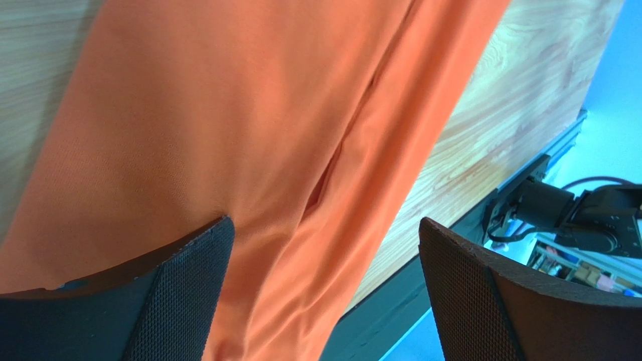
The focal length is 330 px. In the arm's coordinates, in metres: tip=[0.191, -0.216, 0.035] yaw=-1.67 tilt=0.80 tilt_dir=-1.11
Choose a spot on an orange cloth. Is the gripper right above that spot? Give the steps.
Orange cloth: pixel (255, 111)
Where the gripper would land: (287, 200)
Offset right in the picture ≈ -0.013 m
Offset up in the picture ≈ 0.049 m
Picture right, in the arm's axes = (cos(yaw), sin(yaw)) = (cos(-1.67), sin(-1.67)) = (-0.099, -0.995)
Picture up, in the arm's axes = (-sin(yaw), cos(yaw)) = (0.995, -0.099)
Move = offset right × picture right + offset up × picture up = -0.013 × (-0.099, -0.995) + 0.049 × (0.995, -0.099) = (0.050, 0.008) m
Goal = tip + move = (0.191, -0.216) + (0.050, 0.008) = (0.241, -0.208) m
Distance to move = √(0.050² + 0.008²) = 0.051 m
Lined up (within 0.02 m)? 0.051 ≥ 0.02, so no
